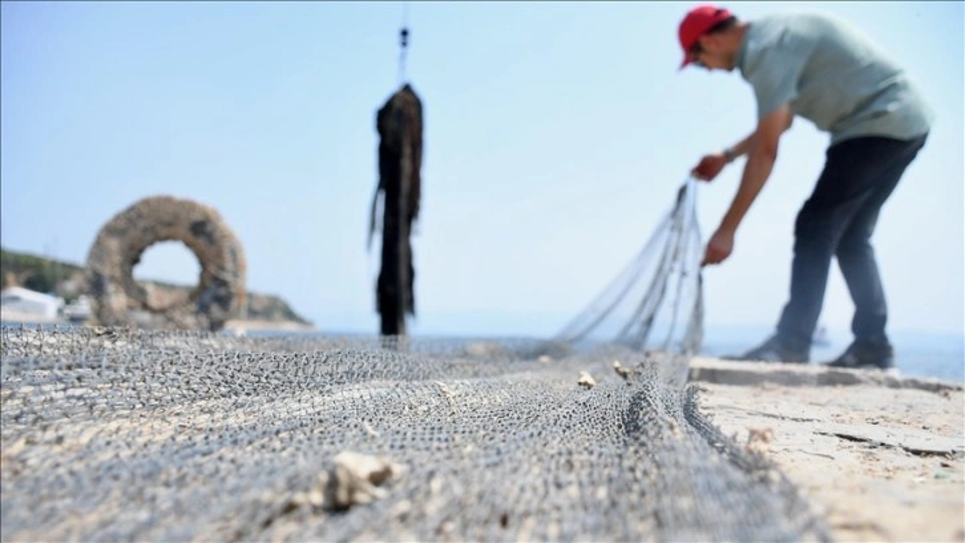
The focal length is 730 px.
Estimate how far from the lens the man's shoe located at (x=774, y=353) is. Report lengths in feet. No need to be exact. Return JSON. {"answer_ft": 9}
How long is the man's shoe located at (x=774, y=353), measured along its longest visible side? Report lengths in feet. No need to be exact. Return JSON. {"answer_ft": 1}
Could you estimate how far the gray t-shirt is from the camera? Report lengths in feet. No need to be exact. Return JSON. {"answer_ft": 8}
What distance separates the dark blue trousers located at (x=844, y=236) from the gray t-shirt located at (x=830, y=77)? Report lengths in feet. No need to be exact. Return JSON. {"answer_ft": 2}
